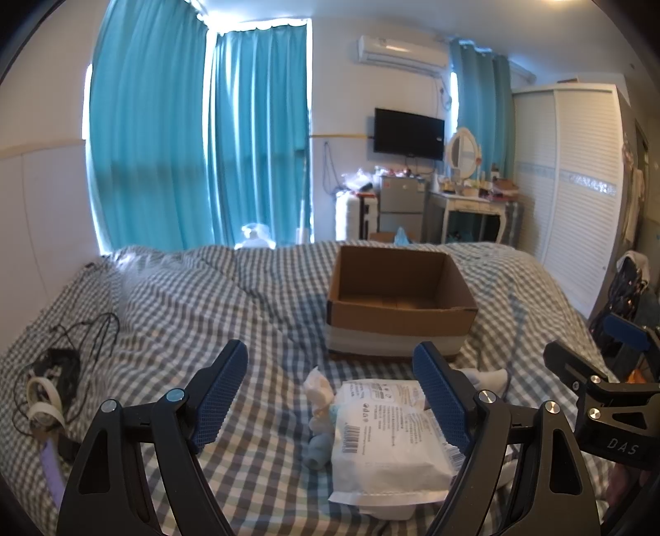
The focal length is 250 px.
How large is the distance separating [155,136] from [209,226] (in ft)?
3.530

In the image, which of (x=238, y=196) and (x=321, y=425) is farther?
(x=238, y=196)

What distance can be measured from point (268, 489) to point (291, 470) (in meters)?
0.036

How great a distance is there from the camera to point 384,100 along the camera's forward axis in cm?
185.8

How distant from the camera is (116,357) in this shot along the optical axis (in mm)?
241

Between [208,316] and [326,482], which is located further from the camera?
[208,316]

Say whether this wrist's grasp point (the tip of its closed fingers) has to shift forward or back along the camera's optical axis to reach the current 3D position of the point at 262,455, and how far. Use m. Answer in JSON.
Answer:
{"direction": "forward", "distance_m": 0.060}

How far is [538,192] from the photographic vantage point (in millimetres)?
1833

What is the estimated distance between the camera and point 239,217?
2.262 m

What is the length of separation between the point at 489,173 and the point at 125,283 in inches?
116.83

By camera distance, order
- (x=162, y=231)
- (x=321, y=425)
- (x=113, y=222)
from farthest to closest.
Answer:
(x=162, y=231) > (x=113, y=222) > (x=321, y=425)

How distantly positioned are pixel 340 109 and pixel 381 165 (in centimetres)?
64.1

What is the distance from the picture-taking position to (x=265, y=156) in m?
2.067

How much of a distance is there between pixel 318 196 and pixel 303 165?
32.7 cm

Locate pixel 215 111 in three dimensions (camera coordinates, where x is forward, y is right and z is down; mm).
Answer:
(1749, -1007, -1485)

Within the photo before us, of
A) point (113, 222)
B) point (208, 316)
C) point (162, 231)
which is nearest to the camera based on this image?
point (208, 316)

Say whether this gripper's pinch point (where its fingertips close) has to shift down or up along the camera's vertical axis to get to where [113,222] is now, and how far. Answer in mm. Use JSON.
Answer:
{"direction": "up", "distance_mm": 292}

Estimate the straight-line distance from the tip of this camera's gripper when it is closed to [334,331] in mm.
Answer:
219

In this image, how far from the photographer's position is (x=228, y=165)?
2042mm

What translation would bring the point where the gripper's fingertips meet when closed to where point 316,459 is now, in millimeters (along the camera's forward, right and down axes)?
(72, -11, 142)

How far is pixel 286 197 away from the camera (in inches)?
89.07

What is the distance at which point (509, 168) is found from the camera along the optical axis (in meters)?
2.121

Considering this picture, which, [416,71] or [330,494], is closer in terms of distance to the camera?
[330,494]

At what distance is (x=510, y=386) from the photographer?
9.74 inches

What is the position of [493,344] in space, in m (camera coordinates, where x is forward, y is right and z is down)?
(0.340, 0.269, 0.107)

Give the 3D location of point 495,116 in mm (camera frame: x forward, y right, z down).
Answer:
(1861, 1775, -1716)

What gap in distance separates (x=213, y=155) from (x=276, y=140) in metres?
0.589
